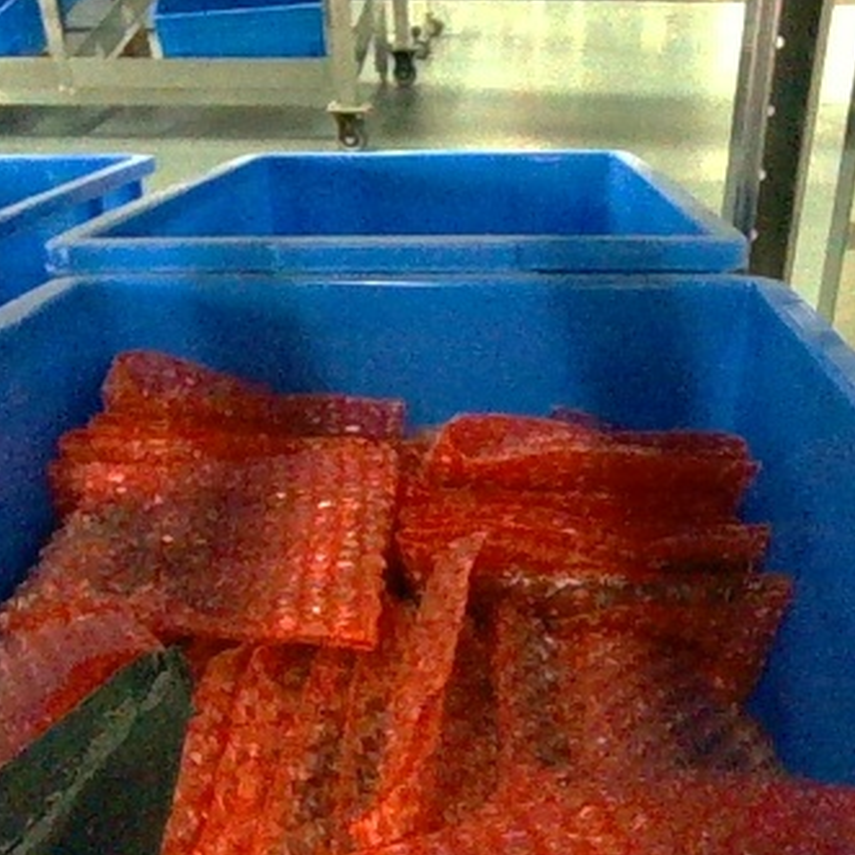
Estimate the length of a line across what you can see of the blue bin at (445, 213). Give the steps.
Actual size ≈ 35.1 cm
Opposite edges: (112, 213), (711, 213)
Size in pixels = 711 − 112 = 599 px
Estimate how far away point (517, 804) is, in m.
0.262
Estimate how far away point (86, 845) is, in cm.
7.9
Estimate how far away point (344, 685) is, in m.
0.341
